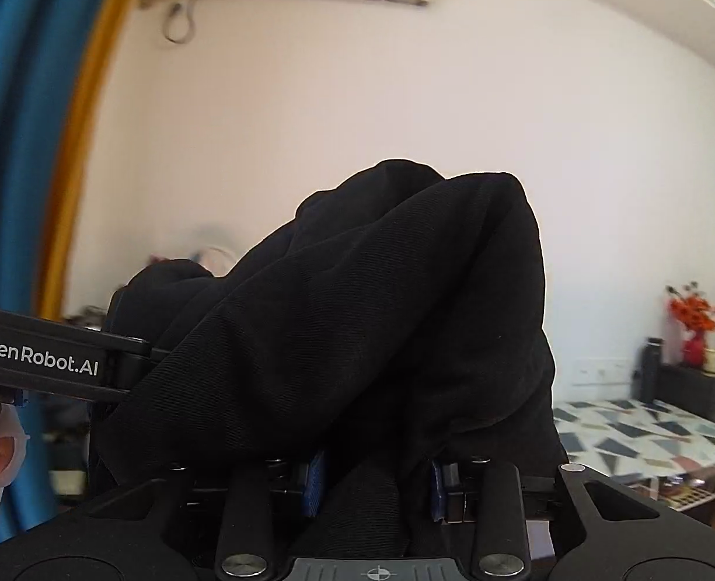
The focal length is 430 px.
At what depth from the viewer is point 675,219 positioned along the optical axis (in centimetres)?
141.7

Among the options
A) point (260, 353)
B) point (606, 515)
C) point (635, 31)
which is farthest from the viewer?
point (635, 31)

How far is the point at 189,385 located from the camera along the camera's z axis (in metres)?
0.09

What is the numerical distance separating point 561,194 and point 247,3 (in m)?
1.22

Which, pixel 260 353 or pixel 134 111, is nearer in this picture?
pixel 260 353

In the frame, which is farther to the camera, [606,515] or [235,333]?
[235,333]

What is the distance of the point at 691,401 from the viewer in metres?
1.19

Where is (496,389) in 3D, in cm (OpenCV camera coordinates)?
(3.3, 2.3, 9.9)

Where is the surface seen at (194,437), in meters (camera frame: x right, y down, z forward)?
(-0.038, 0.033, 0.091)

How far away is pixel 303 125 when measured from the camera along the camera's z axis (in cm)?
123.0

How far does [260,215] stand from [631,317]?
4.381 ft

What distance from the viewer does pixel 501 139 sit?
1310mm

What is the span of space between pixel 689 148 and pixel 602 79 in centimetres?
52.8

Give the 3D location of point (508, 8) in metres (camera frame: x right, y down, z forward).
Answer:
(0.534, -1.056, 1.304)

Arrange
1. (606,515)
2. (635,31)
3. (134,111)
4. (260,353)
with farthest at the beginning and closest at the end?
(635,31) → (134,111) → (260,353) → (606,515)

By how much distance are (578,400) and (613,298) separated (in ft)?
1.28

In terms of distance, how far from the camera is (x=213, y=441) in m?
0.09

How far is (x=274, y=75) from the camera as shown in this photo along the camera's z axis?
1.21 metres

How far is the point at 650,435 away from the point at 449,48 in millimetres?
1359

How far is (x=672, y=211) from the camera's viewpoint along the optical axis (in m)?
1.41

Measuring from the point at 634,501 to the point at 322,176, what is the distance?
4.080 feet

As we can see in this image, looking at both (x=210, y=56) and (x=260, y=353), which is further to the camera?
(x=210, y=56)

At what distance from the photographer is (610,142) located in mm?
1366
